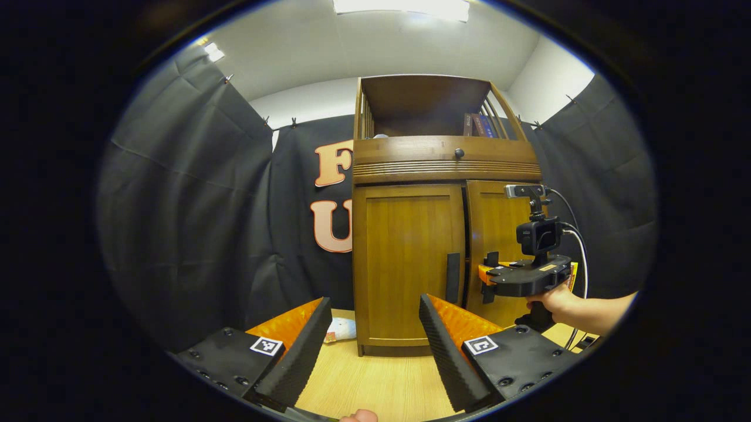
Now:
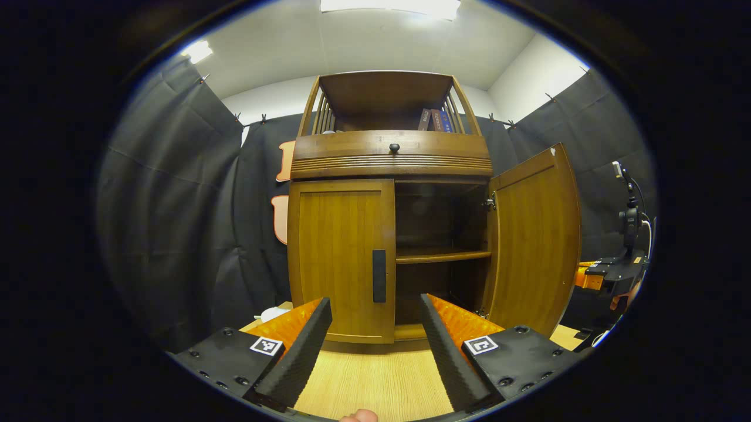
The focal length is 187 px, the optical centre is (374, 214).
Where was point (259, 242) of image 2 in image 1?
[296, 249]
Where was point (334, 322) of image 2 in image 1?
[400, 326]
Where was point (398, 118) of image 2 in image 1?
[440, 122]
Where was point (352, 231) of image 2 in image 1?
[424, 236]
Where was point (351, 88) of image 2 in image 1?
[392, 91]
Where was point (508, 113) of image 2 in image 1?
[531, 115]
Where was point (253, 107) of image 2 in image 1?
[280, 111]
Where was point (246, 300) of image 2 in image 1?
[282, 308]
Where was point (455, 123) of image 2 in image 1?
[496, 127]
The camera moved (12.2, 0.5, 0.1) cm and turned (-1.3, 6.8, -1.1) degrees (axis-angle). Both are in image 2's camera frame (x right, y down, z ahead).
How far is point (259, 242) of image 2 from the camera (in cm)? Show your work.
Match in image 1: (296, 249)
Lens distortion: too large to triangulate
Depth: about 99.7 cm
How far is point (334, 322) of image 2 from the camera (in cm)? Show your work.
Match in image 1: (400, 326)
Lens distortion: too large to triangulate
Depth: about 43.4 cm
